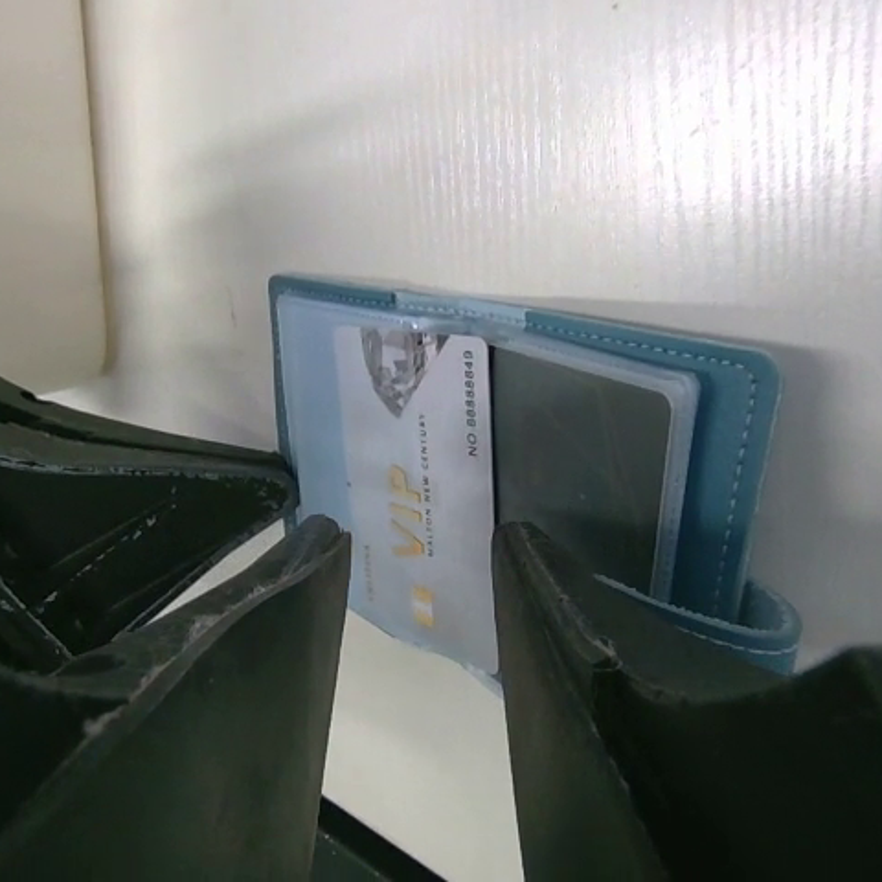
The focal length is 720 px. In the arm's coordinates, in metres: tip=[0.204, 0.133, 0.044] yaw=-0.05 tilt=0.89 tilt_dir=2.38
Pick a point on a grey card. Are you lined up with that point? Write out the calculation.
Grey card: pixel (418, 460)
Where the gripper would land if it went straight down: (484, 495)
Offset right in the picture: about -0.022 m
Offset up in the picture: about 0.002 m
Picture right, in the arm's axes = (cos(yaw), sin(yaw)) = (cos(-0.05), sin(-0.05)) = (0.999, -0.050)
Picture up, in the arm's axes = (-sin(yaw), cos(yaw)) = (0.050, 0.999)
Move = offset right * picture right + offset up * picture up = -0.022 * (0.999, -0.050) + 0.002 * (0.050, 0.999) = (-0.022, 0.003) m
New position = tip + move = (0.204, 0.133) + (-0.022, 0.003) = (0.182, 0.136) m
Length of the move = sqrt((-0.022)^2 + 0.003^2) = 0.022 m
Lined up (within 0.02 m)? 0.022 >= 0.02, so no
